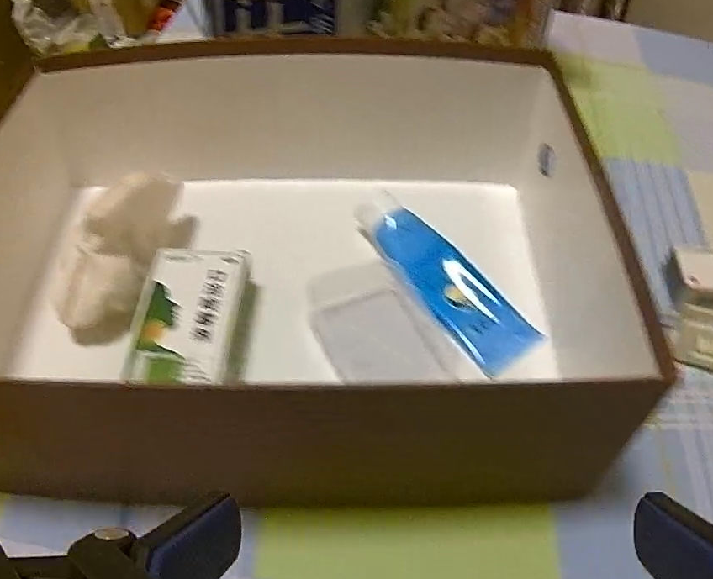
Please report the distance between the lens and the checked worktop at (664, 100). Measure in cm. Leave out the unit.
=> 55
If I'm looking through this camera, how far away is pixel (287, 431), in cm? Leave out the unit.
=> 23
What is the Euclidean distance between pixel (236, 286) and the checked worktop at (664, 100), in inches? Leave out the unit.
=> 18
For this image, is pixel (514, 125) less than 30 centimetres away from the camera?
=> No
